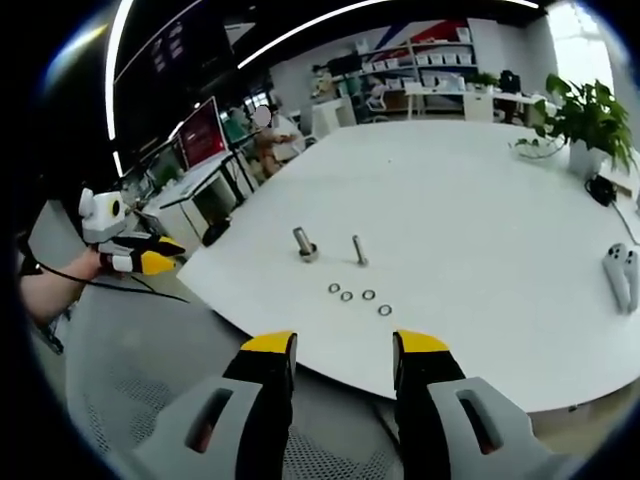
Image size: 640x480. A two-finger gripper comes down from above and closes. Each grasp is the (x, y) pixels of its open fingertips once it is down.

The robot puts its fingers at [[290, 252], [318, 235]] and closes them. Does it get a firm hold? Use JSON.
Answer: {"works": true}

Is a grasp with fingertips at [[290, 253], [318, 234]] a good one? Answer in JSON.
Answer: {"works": true}

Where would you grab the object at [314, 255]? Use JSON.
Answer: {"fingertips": [[288, 252], [318, 233]]}

